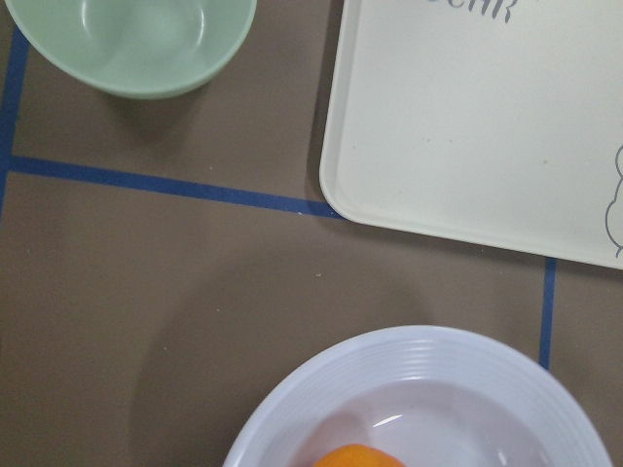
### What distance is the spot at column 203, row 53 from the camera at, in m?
0.278 meters

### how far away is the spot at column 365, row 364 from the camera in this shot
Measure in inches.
9.9 inches

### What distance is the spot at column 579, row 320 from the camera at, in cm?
36.6 centimeters

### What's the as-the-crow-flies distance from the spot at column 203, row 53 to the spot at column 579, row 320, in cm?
34.8 centimeters

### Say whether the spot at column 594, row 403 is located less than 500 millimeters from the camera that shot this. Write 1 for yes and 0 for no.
1

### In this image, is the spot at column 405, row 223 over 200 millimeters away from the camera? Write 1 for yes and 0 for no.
1

